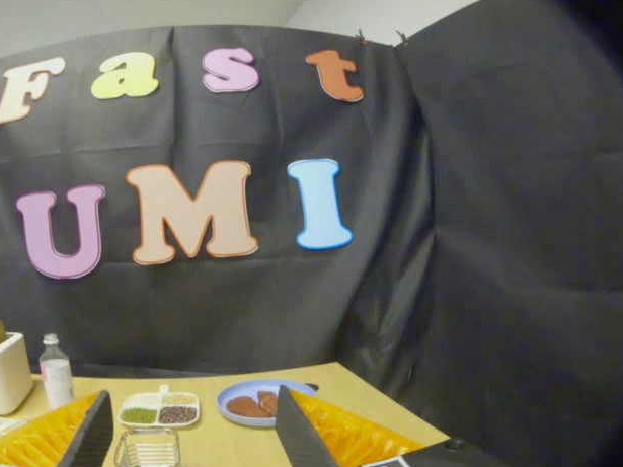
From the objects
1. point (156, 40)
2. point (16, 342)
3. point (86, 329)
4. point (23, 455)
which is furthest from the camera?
point (156, 40)

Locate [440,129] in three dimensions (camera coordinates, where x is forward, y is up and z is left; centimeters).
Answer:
(106.8, 41.7, -48.6)

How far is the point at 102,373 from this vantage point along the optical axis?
0.78 m

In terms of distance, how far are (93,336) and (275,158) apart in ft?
2.77

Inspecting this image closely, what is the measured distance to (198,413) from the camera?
49.8 centimetres

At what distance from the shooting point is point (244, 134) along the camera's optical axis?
0.99 m

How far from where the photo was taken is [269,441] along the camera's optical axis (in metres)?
0.45

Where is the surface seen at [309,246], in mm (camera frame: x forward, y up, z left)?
(970, -43, 5)

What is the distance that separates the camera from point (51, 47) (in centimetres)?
81.4

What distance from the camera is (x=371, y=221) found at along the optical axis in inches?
39.72

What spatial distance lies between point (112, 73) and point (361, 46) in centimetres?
101.8

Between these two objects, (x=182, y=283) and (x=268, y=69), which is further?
(x=268, y=69)

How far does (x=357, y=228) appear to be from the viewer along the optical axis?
1.01 meters

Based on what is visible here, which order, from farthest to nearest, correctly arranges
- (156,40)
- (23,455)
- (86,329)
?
(156,40) → (86,329) → (23,455)

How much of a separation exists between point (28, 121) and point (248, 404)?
119.1 centimetres

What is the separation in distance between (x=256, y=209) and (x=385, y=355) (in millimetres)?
631

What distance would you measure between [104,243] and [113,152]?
330 millimetres

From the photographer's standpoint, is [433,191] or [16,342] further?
[433,191]

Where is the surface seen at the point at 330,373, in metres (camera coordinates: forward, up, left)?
(0.781, -0.397, -0.071)

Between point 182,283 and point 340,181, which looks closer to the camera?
point 182,283

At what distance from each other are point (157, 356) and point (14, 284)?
0.54 m

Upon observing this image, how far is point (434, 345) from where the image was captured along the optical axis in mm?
965

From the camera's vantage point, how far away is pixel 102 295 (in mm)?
805
